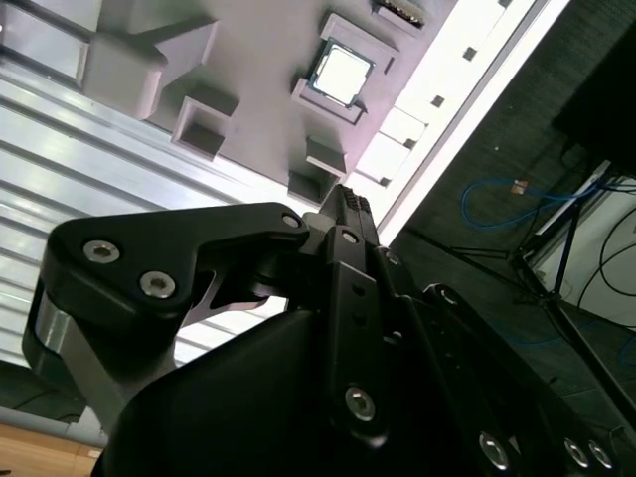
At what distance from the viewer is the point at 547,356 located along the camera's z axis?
1.751 metres

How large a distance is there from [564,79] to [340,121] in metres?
1.123

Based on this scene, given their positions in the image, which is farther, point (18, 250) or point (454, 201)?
point (454, 201)

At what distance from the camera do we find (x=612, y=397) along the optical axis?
2.948ft

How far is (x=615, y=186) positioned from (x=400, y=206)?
3.486 ft

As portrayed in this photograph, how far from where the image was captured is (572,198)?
41.47 inches

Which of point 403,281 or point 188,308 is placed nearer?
point 188,308

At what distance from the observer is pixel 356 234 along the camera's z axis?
0.129 metres

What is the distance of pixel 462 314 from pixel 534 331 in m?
1.819

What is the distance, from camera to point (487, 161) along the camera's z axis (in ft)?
4.156

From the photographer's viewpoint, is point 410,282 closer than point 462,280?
Yes

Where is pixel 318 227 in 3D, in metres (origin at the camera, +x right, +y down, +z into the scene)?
(0.000, -0.003, 0.136)

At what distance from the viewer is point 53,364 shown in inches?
3.17

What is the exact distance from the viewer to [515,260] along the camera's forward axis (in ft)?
4.222

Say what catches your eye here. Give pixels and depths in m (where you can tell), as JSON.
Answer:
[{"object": "cpu", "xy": [340, 73], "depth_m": 0.283}, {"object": "fixture", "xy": [259, 70], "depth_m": 0.294}, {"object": "loose blue cable", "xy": [481, 225]}, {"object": "bright table slats", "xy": [60, 119], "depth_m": 0.321}]

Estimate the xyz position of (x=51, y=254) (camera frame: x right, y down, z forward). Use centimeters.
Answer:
(-4.8, 0.3, 7.0)

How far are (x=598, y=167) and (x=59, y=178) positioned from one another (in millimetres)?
1185

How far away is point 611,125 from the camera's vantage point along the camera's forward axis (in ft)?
3.333
